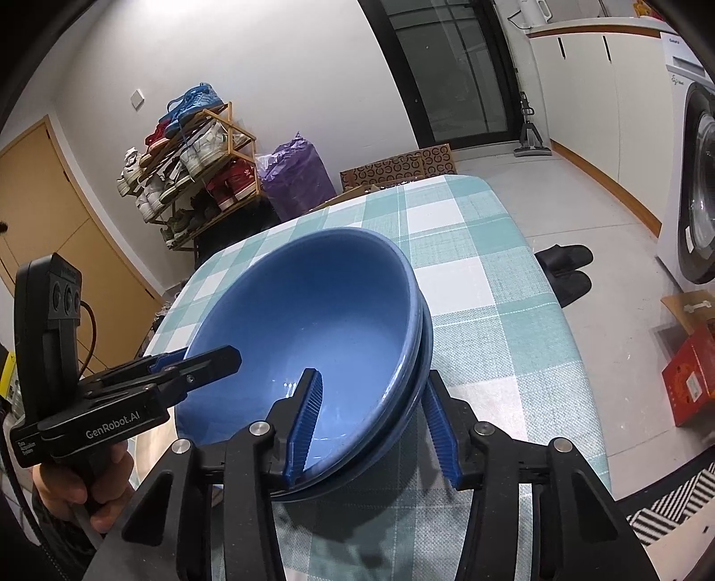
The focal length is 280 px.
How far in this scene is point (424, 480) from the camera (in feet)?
0.52

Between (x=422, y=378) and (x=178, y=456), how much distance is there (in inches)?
3.64

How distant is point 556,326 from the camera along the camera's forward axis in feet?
0.64

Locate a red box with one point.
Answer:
(693,380)

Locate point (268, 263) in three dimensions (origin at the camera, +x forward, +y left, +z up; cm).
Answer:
(20.0, 7.9, 3.5)

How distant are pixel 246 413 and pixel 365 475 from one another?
96 mm

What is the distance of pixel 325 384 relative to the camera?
0.589 ft

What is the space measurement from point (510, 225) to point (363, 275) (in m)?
0.23

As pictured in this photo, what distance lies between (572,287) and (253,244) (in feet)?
2.91

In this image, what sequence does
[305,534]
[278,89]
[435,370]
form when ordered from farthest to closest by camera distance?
[278,89]
[305,534]
[435,370]

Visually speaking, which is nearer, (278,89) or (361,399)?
(361,399)

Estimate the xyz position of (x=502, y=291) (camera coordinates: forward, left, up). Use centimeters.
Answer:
(23.9, -12.6, 1.7)

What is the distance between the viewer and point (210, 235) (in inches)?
49.57

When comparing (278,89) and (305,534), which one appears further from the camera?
(278,89)

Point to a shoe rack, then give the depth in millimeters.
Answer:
(192, 152), 779 millimeters

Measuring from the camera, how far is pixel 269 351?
0.20 m

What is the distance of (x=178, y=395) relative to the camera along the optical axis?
11.3 centimetres

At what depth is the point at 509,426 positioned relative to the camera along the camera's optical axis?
0.16m

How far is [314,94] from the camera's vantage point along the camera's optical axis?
856mm
